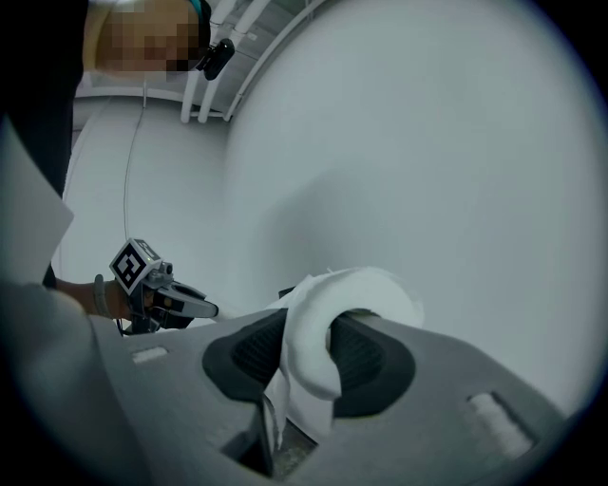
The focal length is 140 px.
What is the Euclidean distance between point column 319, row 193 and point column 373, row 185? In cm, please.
approx 14.2 centimeters
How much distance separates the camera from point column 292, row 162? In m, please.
0.440 meters from the camera.
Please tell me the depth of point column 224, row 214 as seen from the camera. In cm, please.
100.5 centimeters, roughly.
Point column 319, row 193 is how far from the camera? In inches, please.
Roughly 14.2 inches from the viewpoint.
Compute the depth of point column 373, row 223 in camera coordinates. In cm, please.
About 26.2 centimeters from the camera.
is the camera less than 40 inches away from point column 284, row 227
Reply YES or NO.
YES
